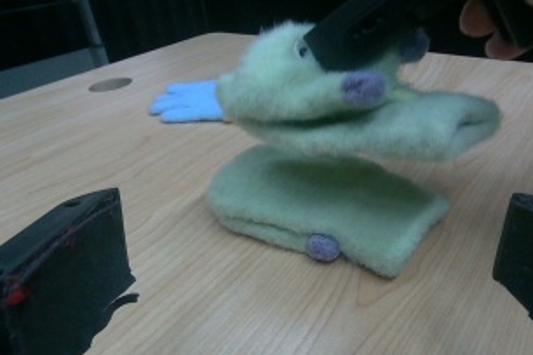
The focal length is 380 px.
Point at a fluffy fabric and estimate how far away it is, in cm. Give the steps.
Location: (286, 197)
Endpoints: (219, 173), (424, 232)
Size in the image = sqrt((424 - 219)^2 + (232 - 173)^2) = 213 px
True size: about 10.9 cm
Depth = focal length * true size / size in the image = 380 * 10.9 / 213 = 19.4 cm
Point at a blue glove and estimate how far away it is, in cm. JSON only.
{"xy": [187, 105], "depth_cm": 34.1}
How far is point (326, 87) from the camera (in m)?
0.145
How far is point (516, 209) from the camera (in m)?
0.085
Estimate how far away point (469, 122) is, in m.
0.152
